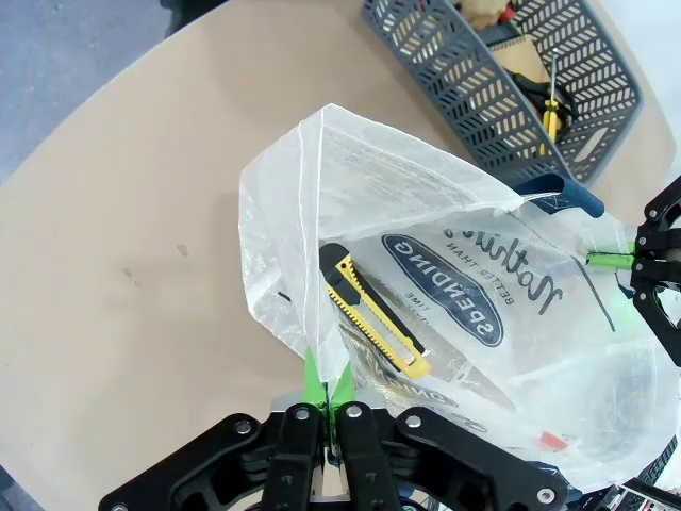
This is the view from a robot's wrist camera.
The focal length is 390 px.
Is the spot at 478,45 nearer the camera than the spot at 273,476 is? No.
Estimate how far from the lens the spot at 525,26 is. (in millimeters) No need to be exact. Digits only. 411
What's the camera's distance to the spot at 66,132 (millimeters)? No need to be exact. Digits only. 308
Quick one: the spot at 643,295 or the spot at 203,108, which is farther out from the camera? spot at 203,108
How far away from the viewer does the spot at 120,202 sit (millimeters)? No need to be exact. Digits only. 327
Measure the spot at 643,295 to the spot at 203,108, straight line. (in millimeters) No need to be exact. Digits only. 394
